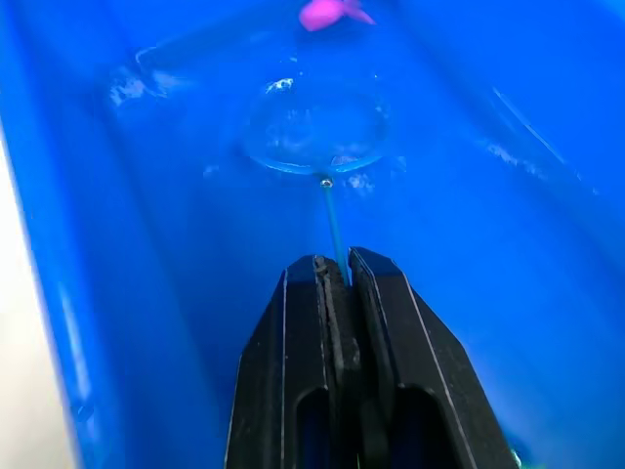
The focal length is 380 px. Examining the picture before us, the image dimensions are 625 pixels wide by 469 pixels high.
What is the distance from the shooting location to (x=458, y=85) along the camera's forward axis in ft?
0.591

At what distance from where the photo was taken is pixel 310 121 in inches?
6.68

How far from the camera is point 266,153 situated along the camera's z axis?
0.164m

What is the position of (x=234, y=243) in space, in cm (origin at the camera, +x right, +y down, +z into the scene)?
(-3.1, 0.5, 15.1)

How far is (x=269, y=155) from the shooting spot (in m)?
0.164

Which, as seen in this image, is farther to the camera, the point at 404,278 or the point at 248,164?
the point at 248,164

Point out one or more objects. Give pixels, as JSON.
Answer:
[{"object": "net", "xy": [314, 132]}, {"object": "magenta fish", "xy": [330, 13]}]

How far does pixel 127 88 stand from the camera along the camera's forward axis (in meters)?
0.179

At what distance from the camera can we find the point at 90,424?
0.220ft

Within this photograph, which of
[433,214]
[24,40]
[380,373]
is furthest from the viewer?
[433,214]

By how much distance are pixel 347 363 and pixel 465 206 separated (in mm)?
121

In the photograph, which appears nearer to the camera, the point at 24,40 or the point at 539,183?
the point at 24,40

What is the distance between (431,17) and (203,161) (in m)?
0.129

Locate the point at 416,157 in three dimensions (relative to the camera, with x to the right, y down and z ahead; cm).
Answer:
(4.6, -3.3, 17.0)

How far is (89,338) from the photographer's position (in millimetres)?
76

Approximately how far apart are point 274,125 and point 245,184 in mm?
31

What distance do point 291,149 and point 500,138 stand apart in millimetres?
94

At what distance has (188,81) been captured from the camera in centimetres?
18.9
